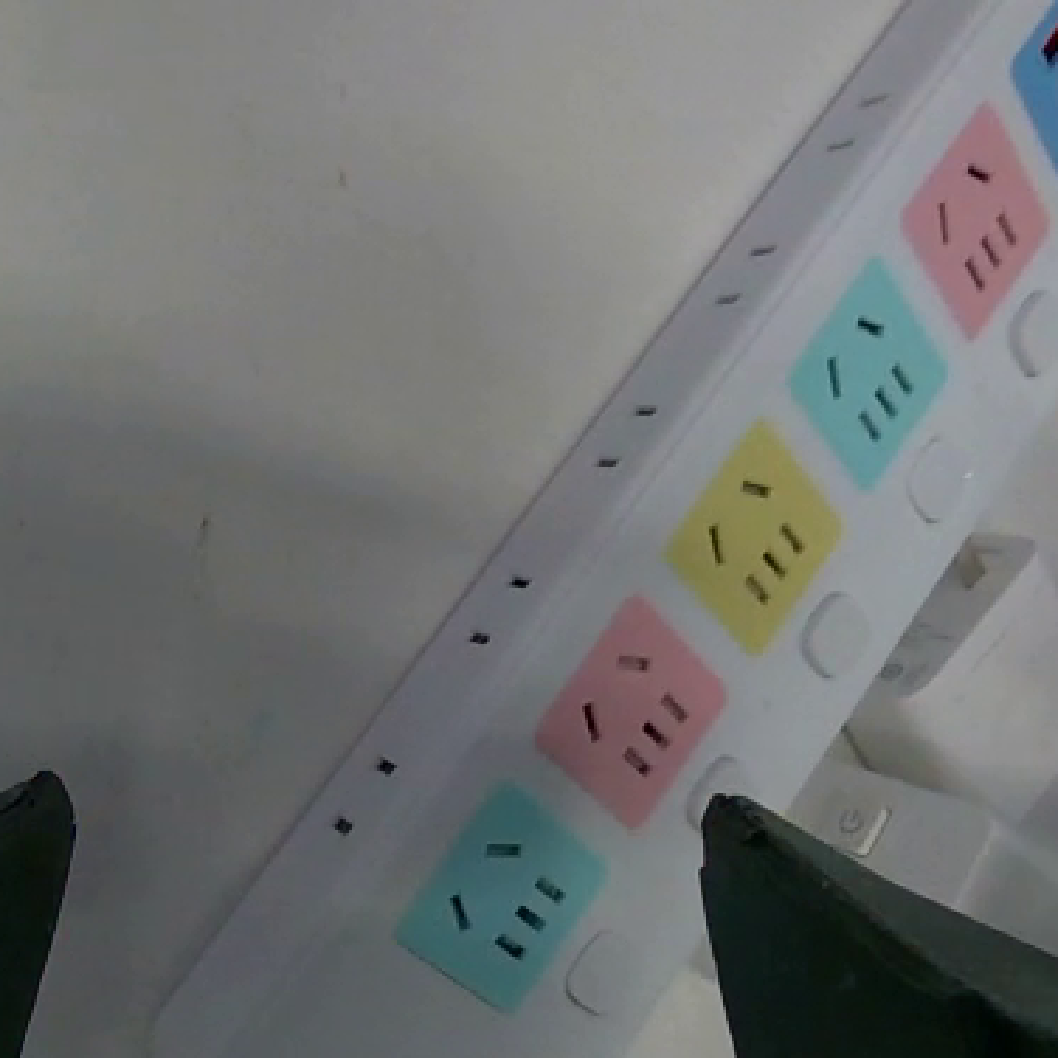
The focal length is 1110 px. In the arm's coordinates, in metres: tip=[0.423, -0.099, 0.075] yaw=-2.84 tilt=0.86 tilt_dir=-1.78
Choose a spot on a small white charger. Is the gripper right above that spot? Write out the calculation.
Small white charger: at (983, 702)
Spot straight below the gripper: (234, 734)
Error right in the picture ~ 0.167 m
Error up in the picture ~ -0.001 m
Picture right, in the arm's axes = (cos(yaw), sin(yaw)) = (cos(-2.84), sin(-2.84)) = (-0.955, -0.297)
Picture up, in the arm's axes = (-sin(yaw), cos(yaw)) = (0.297, -0.955)
Move = error right * picture right + error up * picture up = 0.167 * (-0.955, -0.297) + (-0.001) * (0.297, -0.955) = (-0.160, -0.049) m
New position = tip + move = (0.423, -0.099) + (-0.160, -0.049) = (0.263, -0.148) m
Distance to move = sqrt((-0.160)**2 + (-0.049)**2) = 0.167 m
Lined up (within 0.02 m)? 0.167 >= 0.02, so no
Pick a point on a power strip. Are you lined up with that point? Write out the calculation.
Power strip: at (471, 921)
Spot straight below the gripper: (234, 734)
Error right in the picture ~ 0.033 m
Error up in the picture ~ -0.031 m
Picture right, in the arm's axes = (cos(yaw), sin(yaw)) = (cos(-2.84), sin(-2.84)) = (-0.955, -0.297)
Picture up, in the arm's axes = (-sin(yaw), cos(yaw)) = (0.297, -0.955)
Move = error right * picture right + error up * picture up = 0.033 * (-0.955, -0.297) + (-0.031) * (0.297, -0.955) = (-0.041, 0.020) m
New position = tip + move = (0.423, -0.099) + (-0.041, 0.020) = (0.382, -0.079) m
Distance to move = sqrt((-0.041)**2 + 0.020**2) = 0.046 m
Lined up (within 0.02 m)? 0.046 >= 0.02, so no
